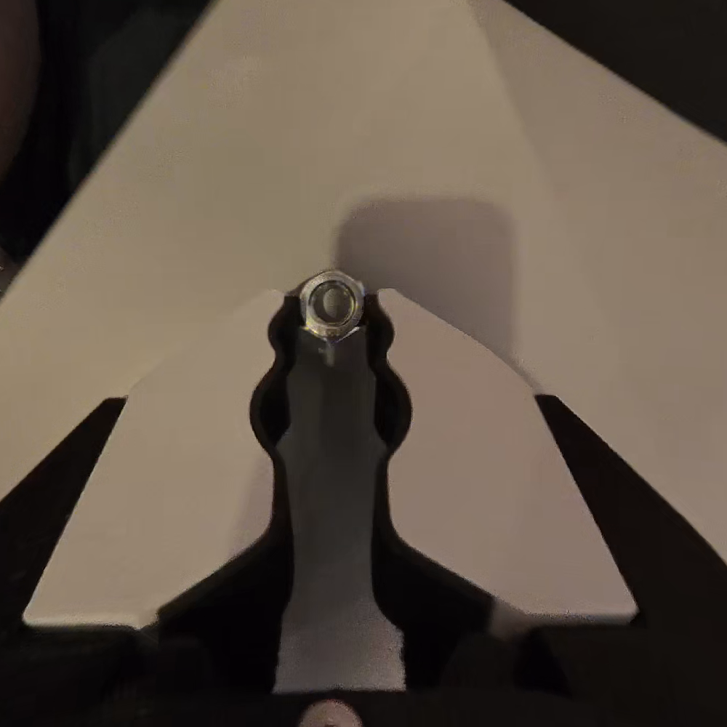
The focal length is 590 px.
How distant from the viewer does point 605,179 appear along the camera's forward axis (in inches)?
6.40

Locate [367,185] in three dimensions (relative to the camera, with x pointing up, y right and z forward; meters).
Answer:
(0.050, 0.001, 0.157)

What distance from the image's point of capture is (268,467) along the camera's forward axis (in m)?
0.083

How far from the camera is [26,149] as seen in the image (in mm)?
247

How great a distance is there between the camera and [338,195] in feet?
0.512

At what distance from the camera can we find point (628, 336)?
6.44 inches

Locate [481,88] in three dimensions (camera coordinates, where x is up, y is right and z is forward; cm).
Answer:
(7.7, 3.2, 15.9)

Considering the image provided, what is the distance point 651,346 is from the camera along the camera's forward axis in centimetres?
16.4

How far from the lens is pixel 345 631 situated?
6.17 inches

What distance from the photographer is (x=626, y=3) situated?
0.149 meters

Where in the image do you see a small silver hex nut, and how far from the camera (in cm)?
(330,304), 14.4 cm
